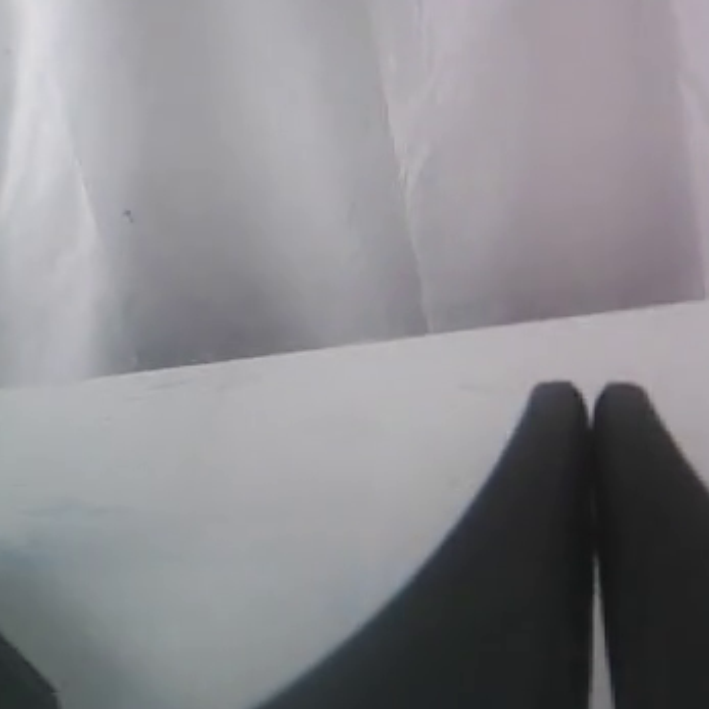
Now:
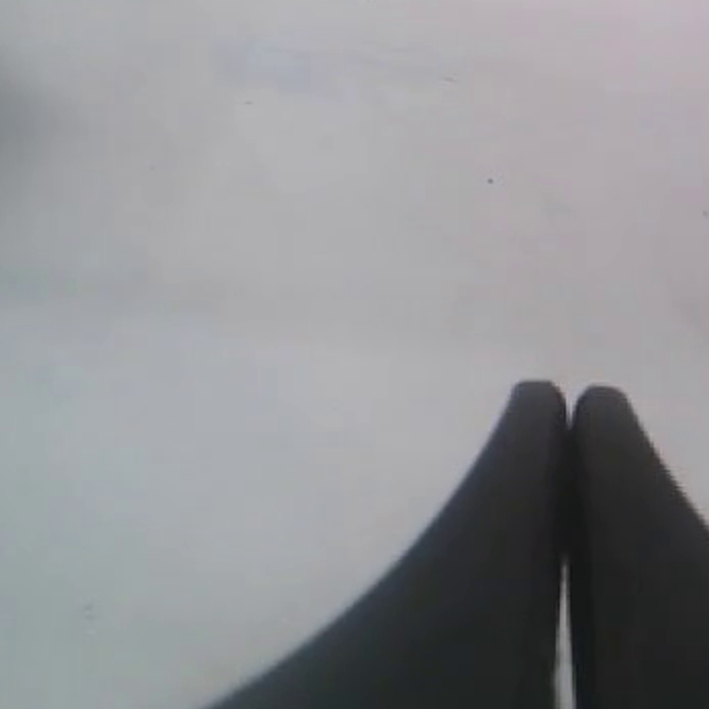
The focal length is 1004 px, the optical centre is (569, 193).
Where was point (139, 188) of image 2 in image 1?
out of view
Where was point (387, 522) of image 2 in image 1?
out of view
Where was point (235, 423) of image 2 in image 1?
out of view
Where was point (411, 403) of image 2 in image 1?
out of view
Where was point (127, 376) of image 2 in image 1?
out of view
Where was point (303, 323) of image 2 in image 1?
out of view
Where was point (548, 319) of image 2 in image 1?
out of view
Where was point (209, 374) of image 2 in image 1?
out of view
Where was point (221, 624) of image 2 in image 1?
out of view
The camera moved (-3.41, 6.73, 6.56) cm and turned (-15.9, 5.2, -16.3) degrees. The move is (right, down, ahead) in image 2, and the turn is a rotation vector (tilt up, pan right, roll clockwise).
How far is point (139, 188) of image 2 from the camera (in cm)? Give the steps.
Same point in image 1: out of view, so can't triangulate
Estimated depth ≈ 33.9 cm
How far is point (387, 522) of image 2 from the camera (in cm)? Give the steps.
Same point in image 1: out of view, so can't triangulate
Estimated depth ≈ 25.3 cm
